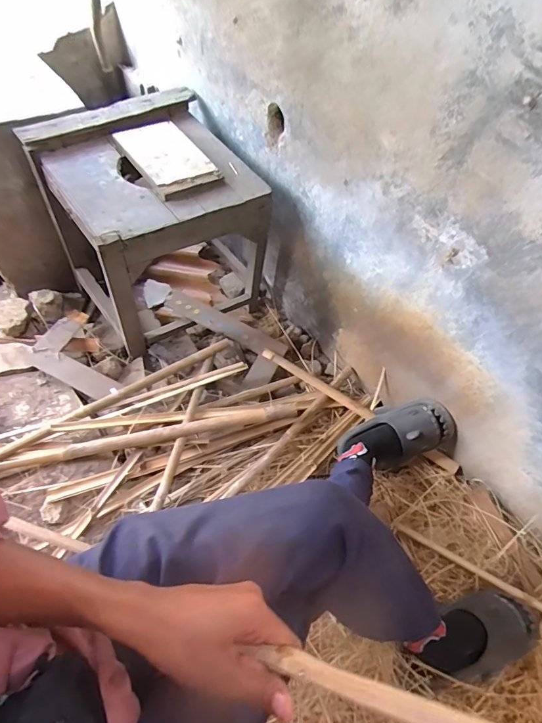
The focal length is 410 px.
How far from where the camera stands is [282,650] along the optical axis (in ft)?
1.025

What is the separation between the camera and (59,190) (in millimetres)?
947

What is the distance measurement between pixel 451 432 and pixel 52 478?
0.945 metres

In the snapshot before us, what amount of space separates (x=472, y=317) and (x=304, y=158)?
20.07 inches

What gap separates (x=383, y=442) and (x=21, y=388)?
934mm

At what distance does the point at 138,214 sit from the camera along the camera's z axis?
0.884 m

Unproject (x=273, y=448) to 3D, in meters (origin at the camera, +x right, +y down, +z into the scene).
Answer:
(0.008, 0.222, 1.034)

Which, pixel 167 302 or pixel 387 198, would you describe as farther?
pixel 167 302

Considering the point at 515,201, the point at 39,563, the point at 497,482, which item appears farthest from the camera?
the point at 497,482

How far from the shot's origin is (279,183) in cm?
103.9

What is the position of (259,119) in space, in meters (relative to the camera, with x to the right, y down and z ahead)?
(-0.025, -0.568, 0.989)

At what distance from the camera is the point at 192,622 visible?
0.312 metres

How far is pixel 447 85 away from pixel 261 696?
2.573 ft

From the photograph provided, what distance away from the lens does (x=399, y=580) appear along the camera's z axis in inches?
25.92

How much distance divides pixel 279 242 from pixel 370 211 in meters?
0.378

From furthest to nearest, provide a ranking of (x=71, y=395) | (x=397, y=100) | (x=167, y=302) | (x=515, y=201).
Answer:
(x=167, y=302)
(x=71, y=395)
(x=397, y=100)
(x=515, y=201)

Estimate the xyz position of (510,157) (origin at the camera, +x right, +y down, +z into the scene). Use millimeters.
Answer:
(349, -296, 600)

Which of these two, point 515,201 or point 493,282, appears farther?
point 493,282

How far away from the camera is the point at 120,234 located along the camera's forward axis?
85.3cm

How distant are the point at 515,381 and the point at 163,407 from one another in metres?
0.795

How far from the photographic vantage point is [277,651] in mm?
313

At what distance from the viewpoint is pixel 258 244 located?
1099 mm

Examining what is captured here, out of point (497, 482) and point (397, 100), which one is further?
point (497, 482)
